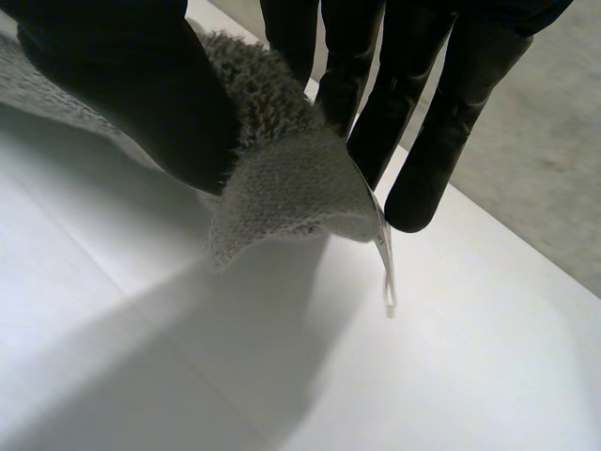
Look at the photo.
How much farther into the scene does pixel x=495, y=229 lie than pixel x=589, y=326? Measure in metres.
Answer: 0.102 m
